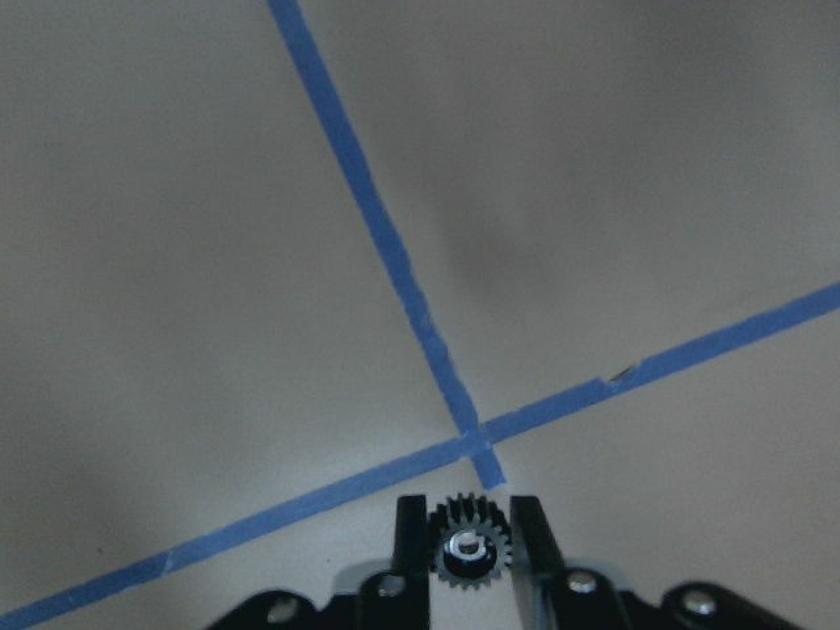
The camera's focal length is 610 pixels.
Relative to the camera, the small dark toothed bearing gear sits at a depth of 14.7 centimeters.
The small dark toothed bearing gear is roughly 1.7 centimeters across.
